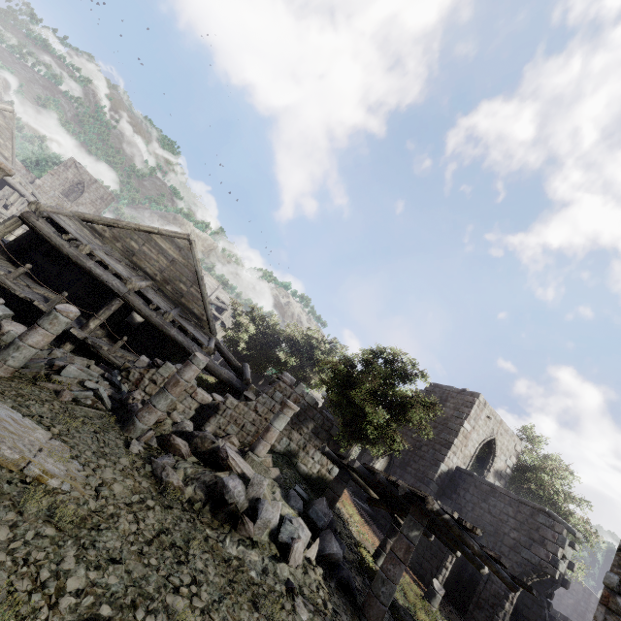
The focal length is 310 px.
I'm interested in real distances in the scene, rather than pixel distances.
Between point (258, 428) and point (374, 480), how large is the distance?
4.93m

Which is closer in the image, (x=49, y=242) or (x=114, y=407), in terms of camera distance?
(x=114, y=407)

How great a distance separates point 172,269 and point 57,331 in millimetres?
8217

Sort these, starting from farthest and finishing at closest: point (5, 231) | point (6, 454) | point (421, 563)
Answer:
point (421, 563) → point (5, 231) → point (6, 454)

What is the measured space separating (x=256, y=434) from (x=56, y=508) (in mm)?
8167

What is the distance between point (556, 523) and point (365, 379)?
34.2 feet

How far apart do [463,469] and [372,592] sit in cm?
1305

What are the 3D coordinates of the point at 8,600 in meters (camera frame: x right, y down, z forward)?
(-3.34, 3.20, 3.43)

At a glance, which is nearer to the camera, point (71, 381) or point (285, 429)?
point (71, 381)

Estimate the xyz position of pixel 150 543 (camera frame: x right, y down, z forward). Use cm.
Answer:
(-285, 417, 554)

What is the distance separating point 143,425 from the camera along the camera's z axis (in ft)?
28.1

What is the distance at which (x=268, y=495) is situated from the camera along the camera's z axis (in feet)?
28.2

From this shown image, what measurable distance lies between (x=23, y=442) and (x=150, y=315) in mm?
8058

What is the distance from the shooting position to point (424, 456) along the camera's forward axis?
19.5 meters

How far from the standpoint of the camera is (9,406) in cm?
658

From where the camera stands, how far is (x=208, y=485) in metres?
7.86

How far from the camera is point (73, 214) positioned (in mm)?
14156

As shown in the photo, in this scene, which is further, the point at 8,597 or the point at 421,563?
the point at 421,563

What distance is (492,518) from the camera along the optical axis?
51.3 ft

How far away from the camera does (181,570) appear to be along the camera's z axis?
545 cm

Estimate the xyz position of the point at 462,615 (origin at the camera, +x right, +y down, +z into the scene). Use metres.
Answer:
(7.75, 15.58, 15.85)

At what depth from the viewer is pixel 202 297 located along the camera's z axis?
53.2ft

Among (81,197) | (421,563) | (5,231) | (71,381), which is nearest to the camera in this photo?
(71,381)
